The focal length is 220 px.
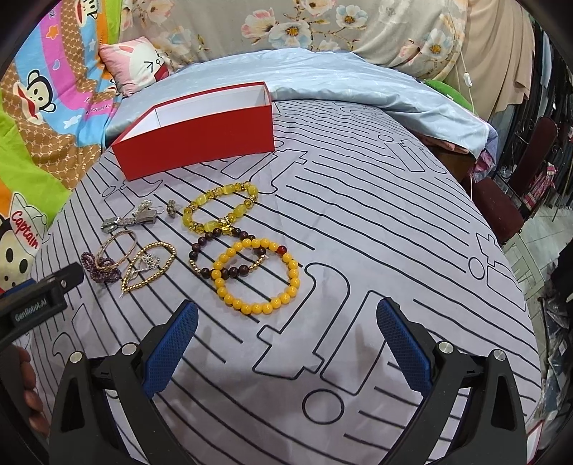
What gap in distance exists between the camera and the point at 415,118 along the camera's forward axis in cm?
42.0

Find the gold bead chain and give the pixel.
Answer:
[149,266]

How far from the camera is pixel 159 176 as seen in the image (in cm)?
26.1

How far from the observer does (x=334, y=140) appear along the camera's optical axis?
0.295 metres

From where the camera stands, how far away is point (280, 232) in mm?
194

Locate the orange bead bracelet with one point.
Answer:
(256, 277)

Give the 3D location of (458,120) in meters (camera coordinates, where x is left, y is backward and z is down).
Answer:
(-0.496, -0.427, -0.351)

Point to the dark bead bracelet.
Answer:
(215, 255)

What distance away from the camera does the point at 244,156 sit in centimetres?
27.2

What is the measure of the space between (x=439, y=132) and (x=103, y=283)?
702 mm

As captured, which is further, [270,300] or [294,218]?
[294,218]

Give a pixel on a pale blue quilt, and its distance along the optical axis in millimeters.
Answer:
[322,78], 475 millimeters

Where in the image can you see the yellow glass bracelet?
(218, 209)

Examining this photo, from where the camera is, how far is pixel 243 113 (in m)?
0.226

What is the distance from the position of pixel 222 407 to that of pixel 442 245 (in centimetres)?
22.8

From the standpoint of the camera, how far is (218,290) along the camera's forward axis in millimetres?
154

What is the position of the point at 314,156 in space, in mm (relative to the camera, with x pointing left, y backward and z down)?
(-34, -268, -108)

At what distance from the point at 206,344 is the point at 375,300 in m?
0.125

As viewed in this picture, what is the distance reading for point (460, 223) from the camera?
194 millimetres

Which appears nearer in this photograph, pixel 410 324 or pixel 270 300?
pixel 410 324

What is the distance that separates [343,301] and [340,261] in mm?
35

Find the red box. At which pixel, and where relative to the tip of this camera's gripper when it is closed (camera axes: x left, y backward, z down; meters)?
(201, 130), offset (0.107, -0.103, -0.171)

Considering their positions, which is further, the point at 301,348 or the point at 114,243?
the point at 114,243
